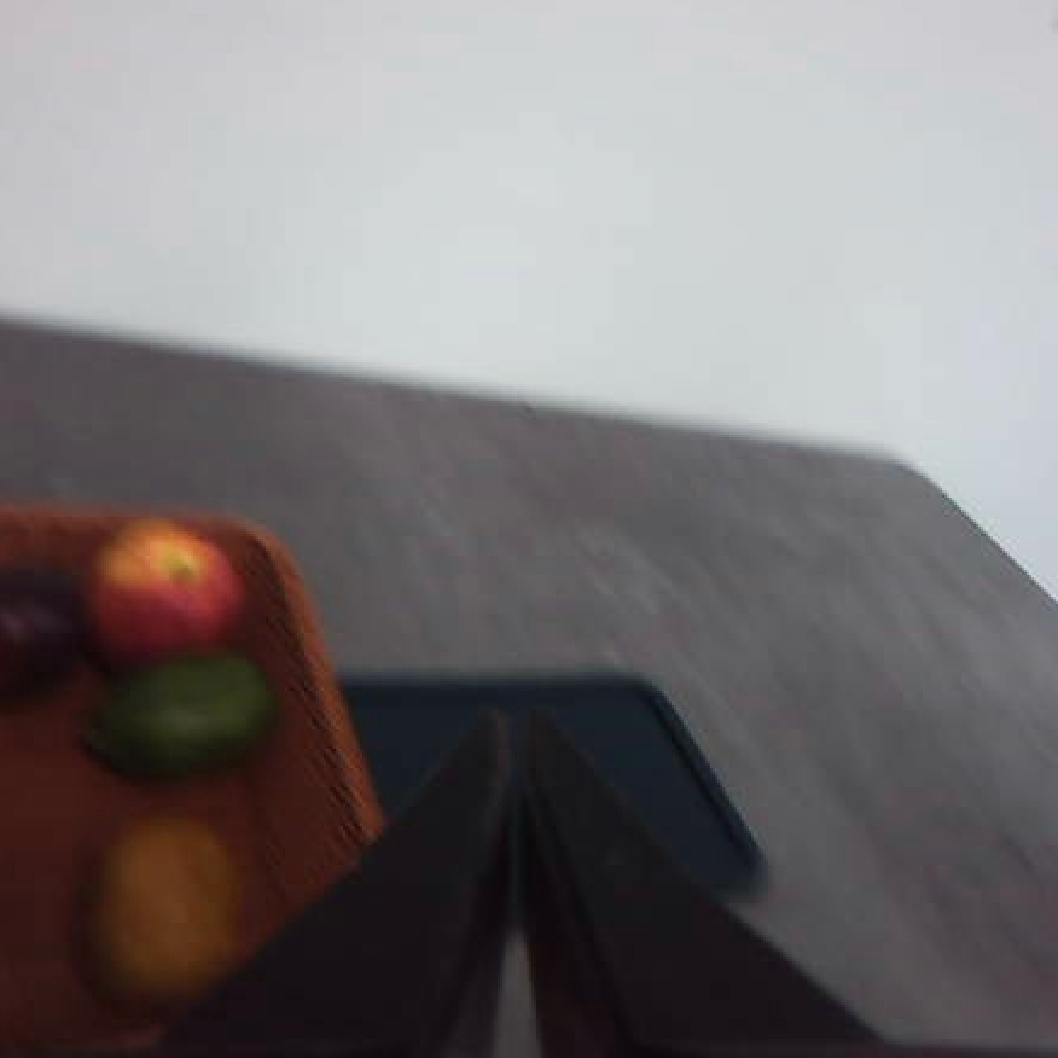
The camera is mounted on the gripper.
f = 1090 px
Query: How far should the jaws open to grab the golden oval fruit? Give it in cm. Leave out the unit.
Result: 6
